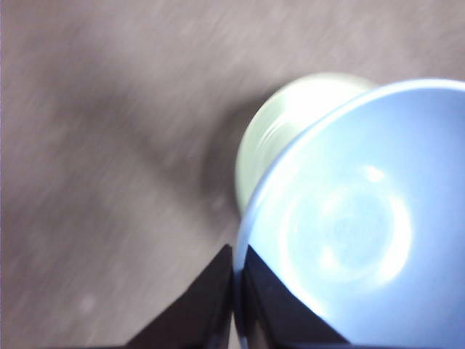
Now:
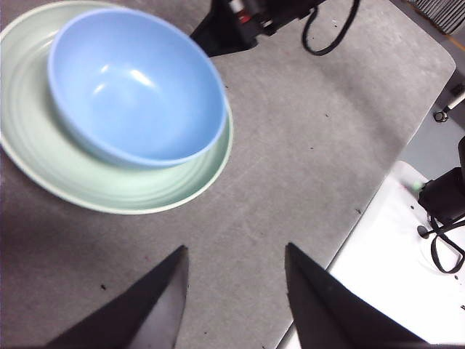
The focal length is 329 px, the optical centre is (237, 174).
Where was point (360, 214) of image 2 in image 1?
out of view
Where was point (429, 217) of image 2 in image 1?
out of view
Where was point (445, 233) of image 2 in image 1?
out of view
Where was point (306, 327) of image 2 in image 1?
on the gripper
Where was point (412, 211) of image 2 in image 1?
out of view
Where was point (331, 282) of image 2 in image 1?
on the gripper
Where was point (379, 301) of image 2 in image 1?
out of view
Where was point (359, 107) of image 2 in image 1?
out of view
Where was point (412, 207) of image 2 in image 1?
out of view
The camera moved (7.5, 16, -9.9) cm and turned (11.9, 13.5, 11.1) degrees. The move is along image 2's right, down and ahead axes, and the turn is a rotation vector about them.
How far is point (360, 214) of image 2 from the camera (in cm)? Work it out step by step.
Match in image 1: out of view, so can't triangulate
Depth by eye ≈ 43.7 cm
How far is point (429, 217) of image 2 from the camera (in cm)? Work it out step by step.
Match in image 1: out of view, so can't triangulate
Depth by eye ≈ 48.0 cm
